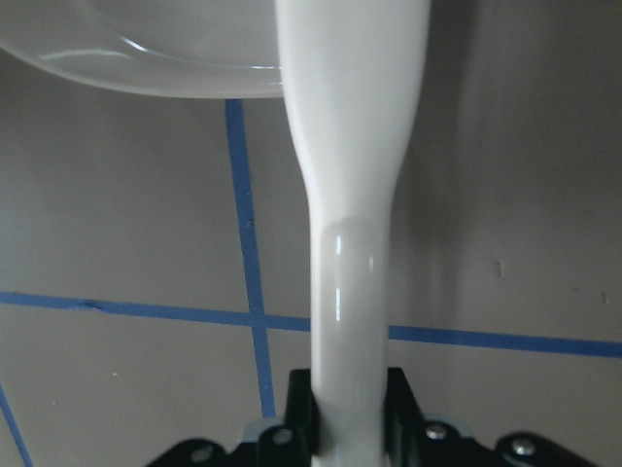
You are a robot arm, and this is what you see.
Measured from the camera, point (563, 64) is 19.2 centimeters away.
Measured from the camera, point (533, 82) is 19.7 centimeters away.
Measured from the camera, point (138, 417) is 34.0 centimeters away.
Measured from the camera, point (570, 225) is 21.6 centimeters away.
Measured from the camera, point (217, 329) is 29.0 centimeters away.
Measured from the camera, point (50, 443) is 37.9 centimeters away.
